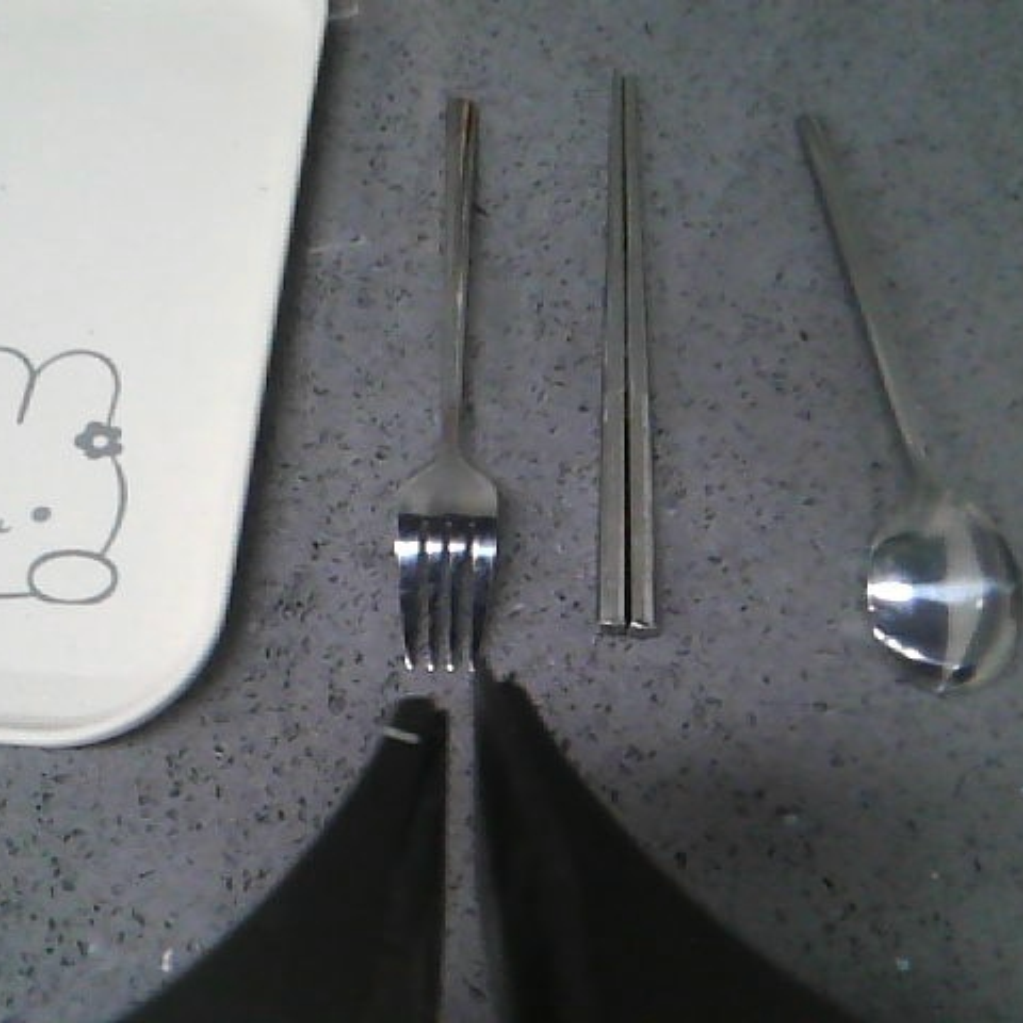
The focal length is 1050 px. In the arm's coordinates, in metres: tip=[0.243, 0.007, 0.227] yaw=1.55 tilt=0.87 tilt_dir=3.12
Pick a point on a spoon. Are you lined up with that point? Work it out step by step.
Spoon: pixel (943, 587)
Going straight down, the gripper lands at: (472, 917)
Offset right in the image ≈ 0.114 m
Offset up in the image ≈ 0.073 m
Image right, in the arm's axes = (cos(yaw), sin(yaw)) = (cos(1.55), sin(1.55)) = (0.021, 1.000)
Image up, in the arm's axes = (-sin(yaw), cos(yaw)) = (-1.000, 0.021)
Move = offset right × image right + offset up × image up = 0.114 × (0.021, 1.000) + 0.073 × (-1.000, 0.021) = (-0.071, 0.116) m
Target = tip + move = (0.243, 0.007) + (-0.071, 0.116) = (0.172, 0.123) m
Distance to move = √((-0.071)² + 0.116²) = 0.136 m
Lined up (within 0.02 m)? 0.136 ≥ 0.02, so no
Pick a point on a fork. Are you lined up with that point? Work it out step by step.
Fork: pixel (448, 501)
Going straight down, the gripper lands at: (472, 917)
Offset right in the image ≈ -0.004 m
Offset up in the image ≈ 0.091 m
Image right, in the arm's axes = (cos(yaw), sin(yaw)) = (cos(1.55), sin(1.55)) = (0.021, 1.000)
Image up, in the arm's axes = (-sin(yaw), cos(yaw)) = (-1.000, 0.021)
Move = offset right × image right + offset up × image up = -0.004 × (0.021, 1.000) + 0.091 × (-1.000, 0.021) = (-0.091, -0.002) m
Target = tip + move = (0.243, 0.007) + (-0.091, -0.002) = (0.152, 0.005) m
Distance to move = √((-0.091)² + (-0.002)²) = 0.091 m
Lined up (within 0.02 m)? 0.091 ≥ 0.02, so no
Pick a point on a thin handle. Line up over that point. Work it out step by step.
Thin handle: pixel (862, 267)
Going straight down, the gripper lands at: (472, 917)
Offset right in the image ≈ 0.114 m
Offset up in the image ≈ 0.169 m
Image right, in the arm's axes = (cos(yaw), sin(yaw)) = (cos(1.55), sin(1.55)) = (0.021, 1.000)
Image up, in the arm's axes = (-sin(yaw), cos(yaw)) = (-1.000, 0.021)
Move = offset right × image right + offset up × image up = 0.114 × (0.021, 1.000) + 0.169 × (-1.000, 0.021) = (-0.167, 0.118) m
Target = tip + move = (0.243, 0.007) + (-0.167, 0.118) = (0.076, 0.125) m
Distance to move = √((-0.167)² + 0.118²) = 0.204 m
Lined up to begin with (within 0.02 m)? 0.204 ≥ 0.02, so no
